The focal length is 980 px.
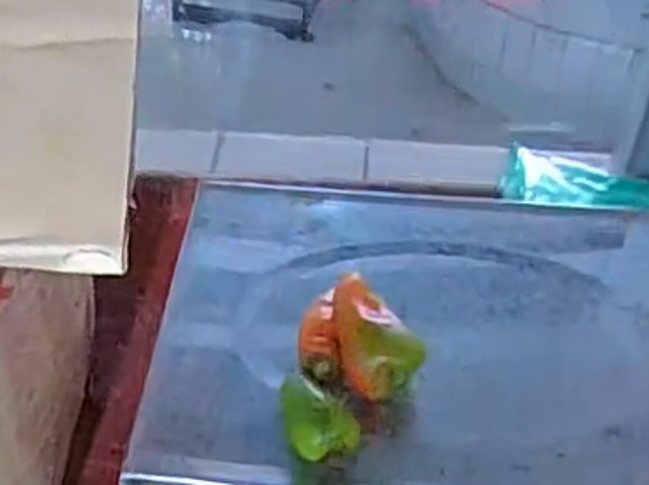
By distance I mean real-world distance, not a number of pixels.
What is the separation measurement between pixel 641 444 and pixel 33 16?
386 mm

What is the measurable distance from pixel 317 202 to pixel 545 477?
230mm

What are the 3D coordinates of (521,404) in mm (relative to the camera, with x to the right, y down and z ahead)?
(110, 91, 558)

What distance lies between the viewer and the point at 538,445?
0.54 metres

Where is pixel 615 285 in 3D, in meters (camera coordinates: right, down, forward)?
(0.178, 0.027, 0.611)

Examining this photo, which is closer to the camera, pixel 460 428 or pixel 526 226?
pixel 460 428

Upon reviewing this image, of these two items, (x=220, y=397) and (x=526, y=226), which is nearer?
(x=220, y=397)

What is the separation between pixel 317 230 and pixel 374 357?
134 mm

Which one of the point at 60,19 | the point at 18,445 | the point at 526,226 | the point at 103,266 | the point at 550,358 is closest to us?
the point at 103,266

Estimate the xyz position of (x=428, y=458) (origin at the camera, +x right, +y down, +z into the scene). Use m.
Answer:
(0.057, 0.118, 0.539)

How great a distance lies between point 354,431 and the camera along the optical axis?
20.27 inches

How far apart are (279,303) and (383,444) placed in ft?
0.35

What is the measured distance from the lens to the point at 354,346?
52.9cm

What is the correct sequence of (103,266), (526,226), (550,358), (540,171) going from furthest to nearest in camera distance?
1. (540,171)
2. (526,226)
3. (550,358)
4. (103,266)

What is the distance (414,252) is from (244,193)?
12.0 centimetres

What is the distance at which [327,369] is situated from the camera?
1.771 ft

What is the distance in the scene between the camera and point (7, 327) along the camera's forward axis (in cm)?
46.7

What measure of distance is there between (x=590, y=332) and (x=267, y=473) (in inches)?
8.25

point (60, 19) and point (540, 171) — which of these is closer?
point (60, 19)

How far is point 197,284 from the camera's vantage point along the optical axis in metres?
0.60

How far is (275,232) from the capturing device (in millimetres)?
631

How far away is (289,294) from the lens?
1.964 feet

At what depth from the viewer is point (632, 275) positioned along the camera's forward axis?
2.014 feet
